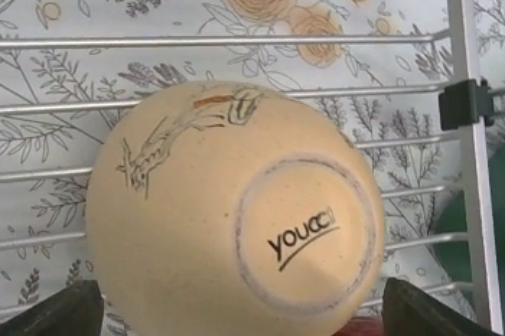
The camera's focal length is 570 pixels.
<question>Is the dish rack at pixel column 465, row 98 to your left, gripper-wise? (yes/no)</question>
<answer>no</answer>
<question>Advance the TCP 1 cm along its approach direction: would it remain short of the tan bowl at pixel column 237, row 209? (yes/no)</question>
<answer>yes</answer>
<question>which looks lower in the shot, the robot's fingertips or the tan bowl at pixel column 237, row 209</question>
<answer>the robot's fingertips</answer>
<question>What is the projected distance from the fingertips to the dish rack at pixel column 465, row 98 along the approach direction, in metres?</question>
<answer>0.117</answer>
